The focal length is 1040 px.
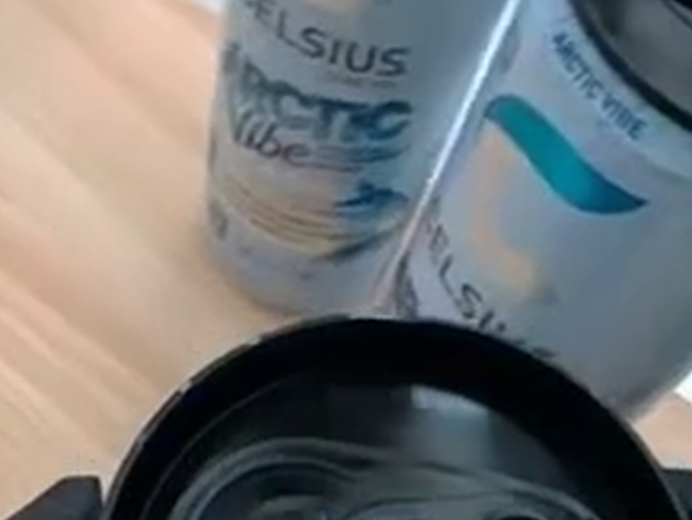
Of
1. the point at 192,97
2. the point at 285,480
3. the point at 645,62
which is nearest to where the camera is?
the point at 285,480

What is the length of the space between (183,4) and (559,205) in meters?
0.221

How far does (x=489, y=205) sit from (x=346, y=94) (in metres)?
0.058

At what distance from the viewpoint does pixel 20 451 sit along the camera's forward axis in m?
0.246

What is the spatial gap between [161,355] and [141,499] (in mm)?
173

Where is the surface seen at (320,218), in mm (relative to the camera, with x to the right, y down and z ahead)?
(-6, -9, 241)

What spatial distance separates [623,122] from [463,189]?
3.9cm

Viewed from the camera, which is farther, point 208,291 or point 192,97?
point 192,97

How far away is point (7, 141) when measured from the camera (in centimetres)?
29.6

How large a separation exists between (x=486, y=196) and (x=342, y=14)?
0.053 m

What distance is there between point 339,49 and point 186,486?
11.8 cm

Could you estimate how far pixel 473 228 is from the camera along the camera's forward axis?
0.164 meters

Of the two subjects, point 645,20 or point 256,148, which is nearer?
point 645,20

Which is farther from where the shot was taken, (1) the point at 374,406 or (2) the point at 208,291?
(2) the point at 208,291

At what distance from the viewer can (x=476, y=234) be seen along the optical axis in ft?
0.536

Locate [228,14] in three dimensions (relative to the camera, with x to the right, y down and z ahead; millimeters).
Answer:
(-24, -50, 217)

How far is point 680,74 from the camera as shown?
13.2cm

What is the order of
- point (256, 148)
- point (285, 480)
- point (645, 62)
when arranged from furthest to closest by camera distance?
point (256, 148) > point (645, 62) > point (285, 480)

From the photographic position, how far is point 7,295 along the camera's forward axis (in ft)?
0.883

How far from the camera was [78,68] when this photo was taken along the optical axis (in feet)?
1.033

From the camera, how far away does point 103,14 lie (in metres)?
0.329

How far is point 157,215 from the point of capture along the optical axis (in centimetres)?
29.1

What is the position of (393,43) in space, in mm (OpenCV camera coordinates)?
(8, -39, 195)
